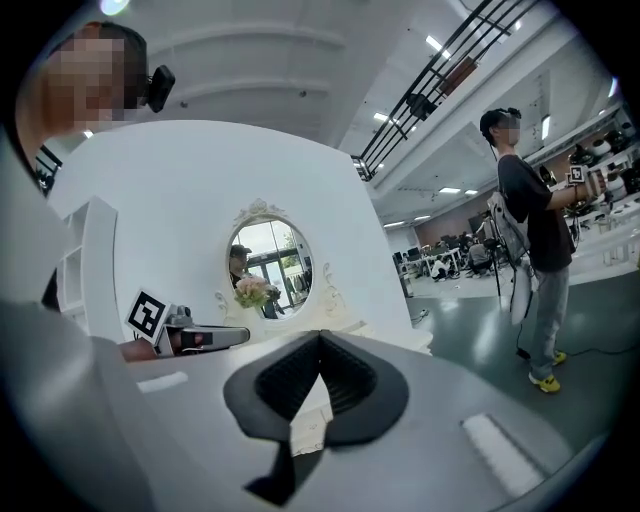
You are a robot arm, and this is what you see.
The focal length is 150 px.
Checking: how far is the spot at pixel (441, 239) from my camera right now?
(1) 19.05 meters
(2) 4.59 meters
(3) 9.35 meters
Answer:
2
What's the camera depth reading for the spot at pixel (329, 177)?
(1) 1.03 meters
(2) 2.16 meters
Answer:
1
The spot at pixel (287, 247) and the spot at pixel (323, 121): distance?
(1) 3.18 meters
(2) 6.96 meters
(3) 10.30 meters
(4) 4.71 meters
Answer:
4
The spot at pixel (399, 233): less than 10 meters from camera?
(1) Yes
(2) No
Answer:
1
